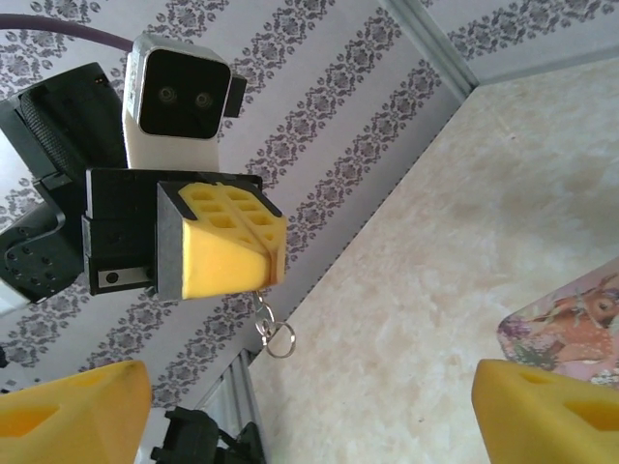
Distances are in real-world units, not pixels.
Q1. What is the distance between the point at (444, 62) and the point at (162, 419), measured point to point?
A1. Around 80.0 centimetres

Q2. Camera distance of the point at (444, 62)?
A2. Around 77.3 centimetres

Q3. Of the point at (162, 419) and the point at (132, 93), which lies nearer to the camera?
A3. The point at (132, 93)

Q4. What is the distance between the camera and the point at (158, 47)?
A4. Around 17.0 centimetres

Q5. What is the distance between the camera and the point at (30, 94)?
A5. Around 21.6 centimetres

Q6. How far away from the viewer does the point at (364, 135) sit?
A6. Around 78.0 centimetres

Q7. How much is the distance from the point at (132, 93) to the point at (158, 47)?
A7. Around 2.6 centimetres

